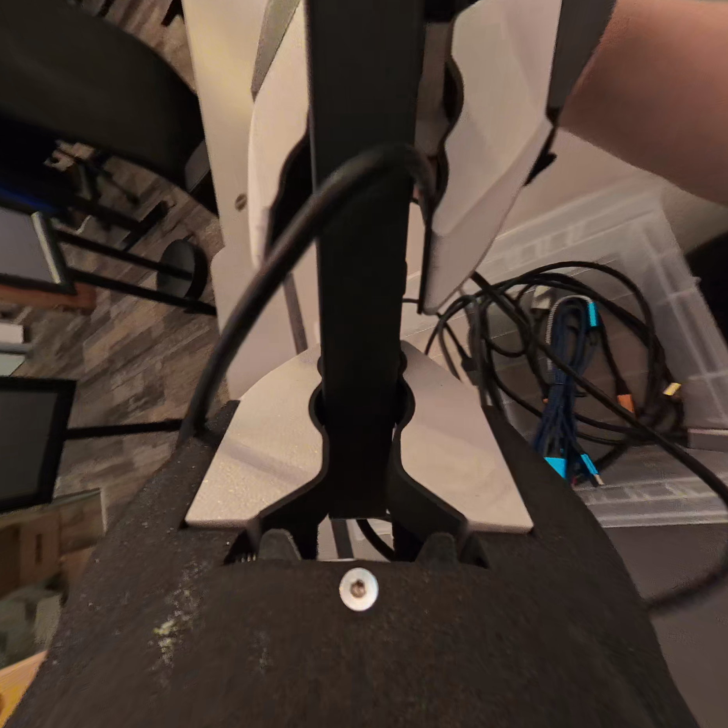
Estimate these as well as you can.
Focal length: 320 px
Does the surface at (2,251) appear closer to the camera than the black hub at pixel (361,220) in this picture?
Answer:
no
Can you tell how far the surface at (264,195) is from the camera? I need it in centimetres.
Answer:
around 9.6 cm
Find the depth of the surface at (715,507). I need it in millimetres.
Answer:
around 180 mm
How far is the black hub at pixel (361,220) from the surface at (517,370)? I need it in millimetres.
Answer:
around 300 mm
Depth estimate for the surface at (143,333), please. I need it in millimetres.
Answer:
around 2032 mm
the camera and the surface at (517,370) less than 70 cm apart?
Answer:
yes
